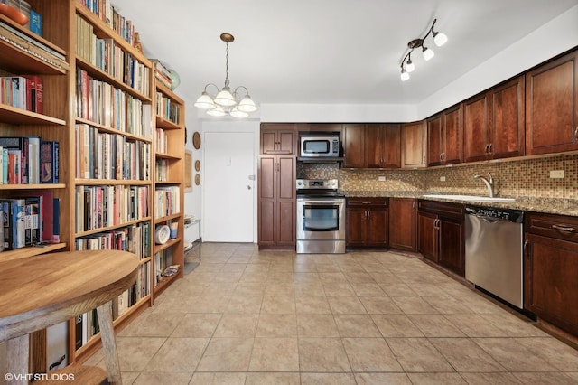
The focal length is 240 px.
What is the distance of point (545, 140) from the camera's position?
206cm

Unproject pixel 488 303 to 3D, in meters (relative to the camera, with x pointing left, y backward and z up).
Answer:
(-1.81, -2.22, -1.00)

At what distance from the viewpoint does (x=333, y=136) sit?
13.0 feet

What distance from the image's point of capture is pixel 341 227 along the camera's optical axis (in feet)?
12.5

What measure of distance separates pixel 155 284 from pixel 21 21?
2.00 m

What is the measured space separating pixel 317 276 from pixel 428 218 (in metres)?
1.73

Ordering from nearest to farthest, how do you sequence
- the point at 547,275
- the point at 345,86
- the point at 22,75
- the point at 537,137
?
the point at 22,75, the point at 547,275, the point at 537,137, the point at 345,86

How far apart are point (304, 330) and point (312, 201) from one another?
7.27 ft

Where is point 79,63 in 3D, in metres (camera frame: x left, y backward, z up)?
(1.23, -1.44, 0.76)

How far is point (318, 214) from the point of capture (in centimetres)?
382

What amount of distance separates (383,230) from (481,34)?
2.63m

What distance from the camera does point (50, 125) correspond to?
1.31 m

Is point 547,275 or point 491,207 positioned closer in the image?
point 547,275

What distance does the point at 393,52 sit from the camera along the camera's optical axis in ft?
8.39

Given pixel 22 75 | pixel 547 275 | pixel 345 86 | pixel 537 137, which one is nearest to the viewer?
pixel 22 75

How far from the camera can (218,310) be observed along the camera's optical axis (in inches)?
80.8

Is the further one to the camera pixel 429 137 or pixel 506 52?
pixel 429 137

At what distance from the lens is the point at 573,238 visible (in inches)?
63.7

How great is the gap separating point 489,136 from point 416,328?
2187mm

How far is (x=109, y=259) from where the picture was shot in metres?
1.01

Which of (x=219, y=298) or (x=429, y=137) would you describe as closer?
(x=219, y=298)

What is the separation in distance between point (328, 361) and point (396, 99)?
382 centimetres

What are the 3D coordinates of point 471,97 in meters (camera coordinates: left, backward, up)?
(-2.14, -2.86, 1.12)
